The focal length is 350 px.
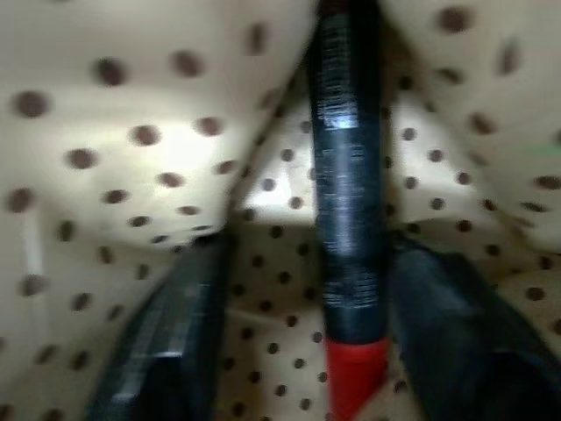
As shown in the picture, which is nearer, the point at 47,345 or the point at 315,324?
the point at 47,345

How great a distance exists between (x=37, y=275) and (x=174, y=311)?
0.031 m

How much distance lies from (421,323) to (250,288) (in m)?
0.048

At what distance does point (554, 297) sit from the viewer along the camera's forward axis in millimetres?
93

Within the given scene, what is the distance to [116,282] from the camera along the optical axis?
7.4 centimetres

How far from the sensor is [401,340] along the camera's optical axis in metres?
0.081

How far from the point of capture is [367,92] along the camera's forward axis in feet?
0.262

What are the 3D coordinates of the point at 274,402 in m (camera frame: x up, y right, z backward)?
(-0.059, 0.000, -0.105)

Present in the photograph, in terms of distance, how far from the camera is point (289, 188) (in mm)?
99

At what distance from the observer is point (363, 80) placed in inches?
3.11

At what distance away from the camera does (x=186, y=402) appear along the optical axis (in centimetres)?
6.3

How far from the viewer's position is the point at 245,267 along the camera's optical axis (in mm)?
101

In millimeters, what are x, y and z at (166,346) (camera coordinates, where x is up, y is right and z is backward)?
(-24, -19, -61)

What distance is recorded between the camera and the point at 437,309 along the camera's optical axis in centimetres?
6.9

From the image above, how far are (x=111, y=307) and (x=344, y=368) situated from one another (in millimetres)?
63

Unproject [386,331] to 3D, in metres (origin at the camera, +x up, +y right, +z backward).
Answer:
(-0.033, 0.031, -0.095)

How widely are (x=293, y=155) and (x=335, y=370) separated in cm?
6.1

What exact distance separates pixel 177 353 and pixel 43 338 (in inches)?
1.26

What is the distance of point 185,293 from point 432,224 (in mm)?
72

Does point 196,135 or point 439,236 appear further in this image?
point 439,236
